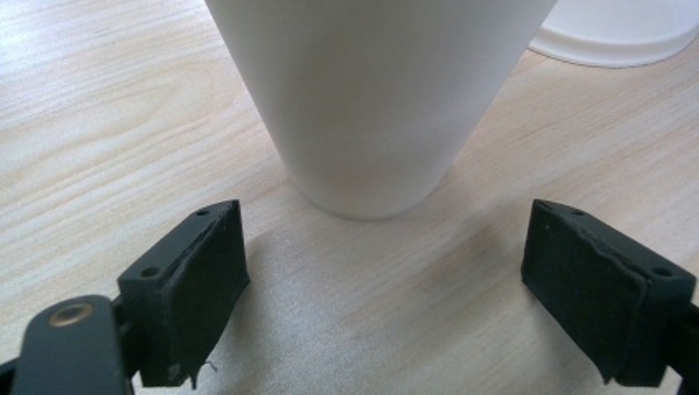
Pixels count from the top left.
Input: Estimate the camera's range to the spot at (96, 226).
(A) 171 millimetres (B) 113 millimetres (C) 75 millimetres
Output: (B)
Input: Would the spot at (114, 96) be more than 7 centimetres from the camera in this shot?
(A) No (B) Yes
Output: (B)
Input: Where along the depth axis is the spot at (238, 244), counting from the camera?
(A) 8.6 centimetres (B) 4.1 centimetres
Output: (A)
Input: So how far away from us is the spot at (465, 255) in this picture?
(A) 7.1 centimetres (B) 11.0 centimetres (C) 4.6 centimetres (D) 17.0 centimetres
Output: (B)
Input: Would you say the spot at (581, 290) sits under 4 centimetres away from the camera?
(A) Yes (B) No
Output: (B)
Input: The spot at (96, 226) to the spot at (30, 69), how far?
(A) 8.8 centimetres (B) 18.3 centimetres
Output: (A)
